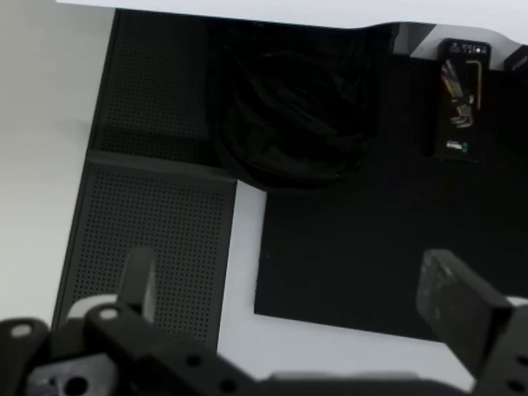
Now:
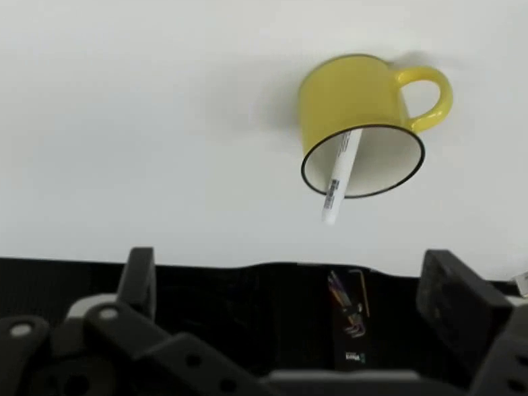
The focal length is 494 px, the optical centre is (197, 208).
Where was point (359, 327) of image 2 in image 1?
[467, 118]
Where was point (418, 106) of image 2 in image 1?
out of view
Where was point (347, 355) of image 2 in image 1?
[448, 143]
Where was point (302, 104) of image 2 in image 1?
out of view
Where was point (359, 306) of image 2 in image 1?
[470, 98]
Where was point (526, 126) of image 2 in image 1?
out of view
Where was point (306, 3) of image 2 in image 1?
out of view
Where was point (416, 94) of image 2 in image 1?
out of view
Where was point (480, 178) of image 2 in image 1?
out of view
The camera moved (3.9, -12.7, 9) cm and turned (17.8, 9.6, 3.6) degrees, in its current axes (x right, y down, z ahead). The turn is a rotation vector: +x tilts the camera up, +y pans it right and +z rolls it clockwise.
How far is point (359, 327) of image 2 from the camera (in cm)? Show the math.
Same point in image 1: (467, 118)
Lens distortion: small
With the camera's turn undone = (467, 118) rotated by (-17.8, -9.6, -3.6) degrees = (364, 261)
Shift in y = 261 - 327 = -66 px
Pixels from centre = 261 - 208 = 53 px
Depth = (focal length * move down - pixels from centre * move ahead) / shift = (494 * (-12.7) - 53 * 9) / (-66) = (-6273.8 - 477) / (-66) = -6750.8 / (-66) = 102.3 cm
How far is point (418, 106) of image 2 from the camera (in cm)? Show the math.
Same point in image 1: out of view, so can't triangulate
Depth by eye: about 45.9 cm
